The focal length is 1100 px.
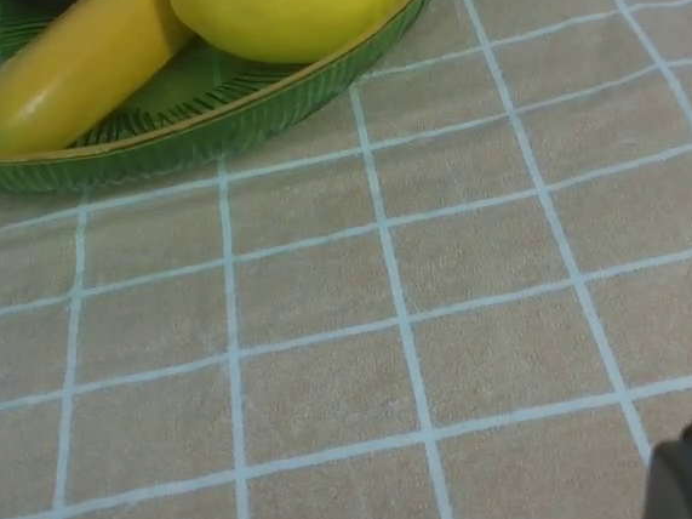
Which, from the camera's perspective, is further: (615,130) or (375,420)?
(615,130)

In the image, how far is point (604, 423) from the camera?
0.27m

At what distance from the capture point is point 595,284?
11.69 inches

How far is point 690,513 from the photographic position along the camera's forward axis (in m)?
0.10

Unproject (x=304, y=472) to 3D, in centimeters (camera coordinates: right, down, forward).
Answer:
(-1.0, 5.3, 27.2)

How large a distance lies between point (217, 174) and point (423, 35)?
9.4 centimetres

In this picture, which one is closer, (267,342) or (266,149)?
(267,342)

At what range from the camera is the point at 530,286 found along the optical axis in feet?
0.99

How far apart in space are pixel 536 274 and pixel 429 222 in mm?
39

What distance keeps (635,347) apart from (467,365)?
1.65 inches

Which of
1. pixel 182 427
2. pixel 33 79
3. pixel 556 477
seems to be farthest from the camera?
pixel 33 79

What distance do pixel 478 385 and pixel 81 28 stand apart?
0.618 ft

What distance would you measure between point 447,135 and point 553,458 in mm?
128

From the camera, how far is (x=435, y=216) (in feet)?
1.08

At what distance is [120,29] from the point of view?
37.4 cm

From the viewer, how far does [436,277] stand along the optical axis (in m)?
0.31

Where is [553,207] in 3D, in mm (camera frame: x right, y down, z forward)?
(60, -15, 321)

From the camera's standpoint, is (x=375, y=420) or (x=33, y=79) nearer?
(x=375, y=420)

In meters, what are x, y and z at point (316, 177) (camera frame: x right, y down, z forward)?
(-0.009, -0.026, 0.351)

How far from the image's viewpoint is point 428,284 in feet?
1.01

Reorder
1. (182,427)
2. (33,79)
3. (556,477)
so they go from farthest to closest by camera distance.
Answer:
(33,79)
(182,427)
(556,477)

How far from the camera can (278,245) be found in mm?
332

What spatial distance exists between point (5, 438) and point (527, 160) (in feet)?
0.57
